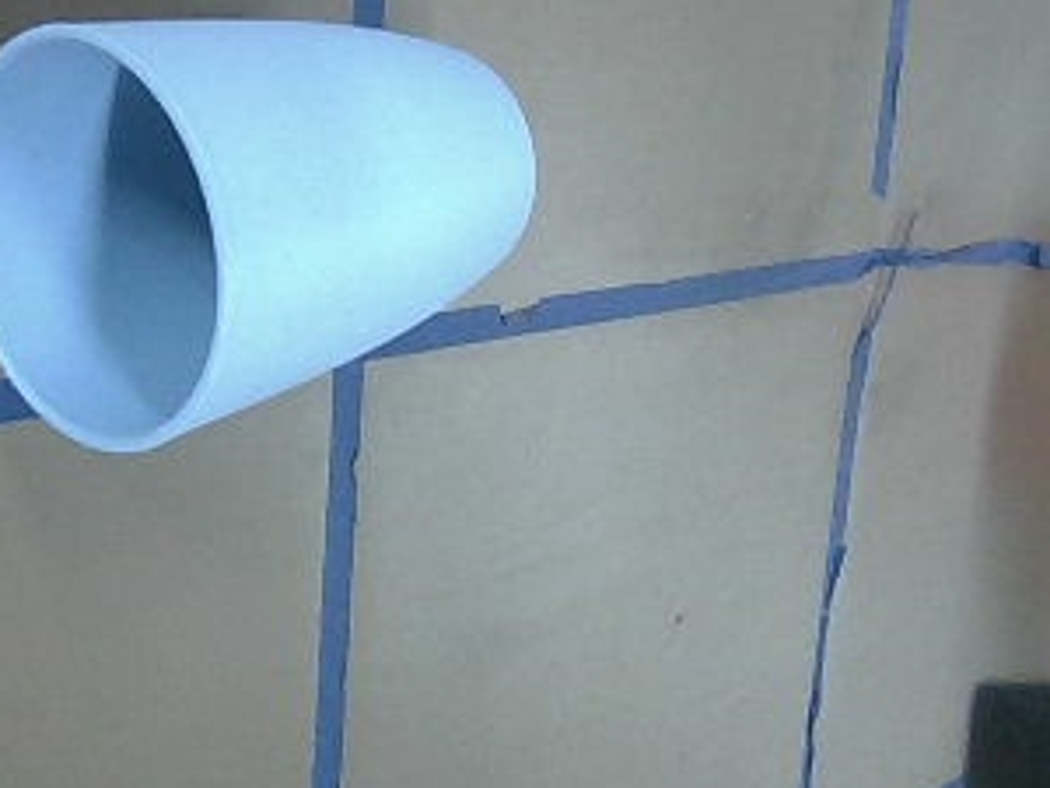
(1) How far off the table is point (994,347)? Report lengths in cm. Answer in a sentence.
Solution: It's 0.0 centimetres up.
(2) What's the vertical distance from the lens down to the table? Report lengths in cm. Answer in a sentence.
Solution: The camera is at 29.3 centimetres.
